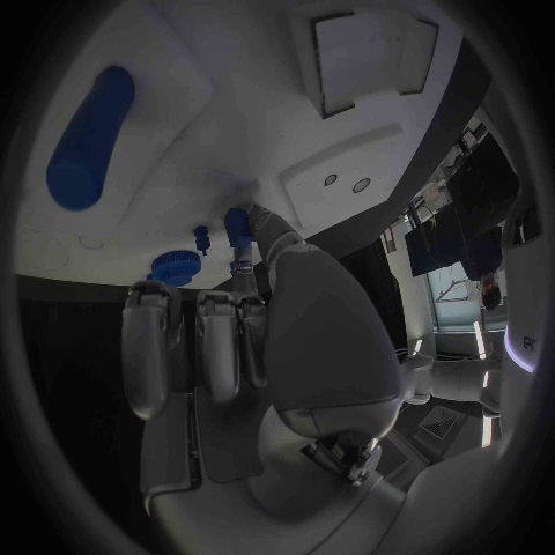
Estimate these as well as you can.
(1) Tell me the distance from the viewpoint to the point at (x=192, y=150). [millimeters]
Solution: 71 millimeters
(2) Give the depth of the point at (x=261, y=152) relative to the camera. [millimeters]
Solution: 91 millimeters
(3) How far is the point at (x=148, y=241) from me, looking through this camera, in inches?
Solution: 4.5 inches
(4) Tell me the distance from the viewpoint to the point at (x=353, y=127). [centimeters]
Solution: 8.7 centimeters
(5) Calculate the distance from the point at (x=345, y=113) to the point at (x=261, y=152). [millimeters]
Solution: 62 millimeters
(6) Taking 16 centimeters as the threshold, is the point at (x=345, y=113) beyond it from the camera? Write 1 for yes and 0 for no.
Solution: 0
